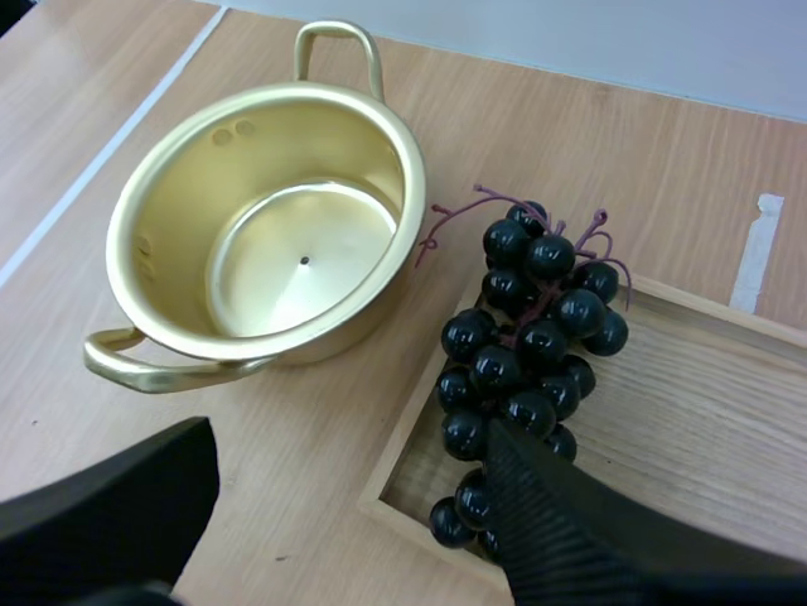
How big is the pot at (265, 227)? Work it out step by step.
True size ~ 17.6 cm
Edge pixels: (93, 372), (404, 125)
Size in the image = sqrt((404 - 93)**2 + (372 - 125)**2) = 397 px
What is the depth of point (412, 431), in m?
0.23
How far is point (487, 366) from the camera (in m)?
0.19
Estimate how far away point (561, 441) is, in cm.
19.6
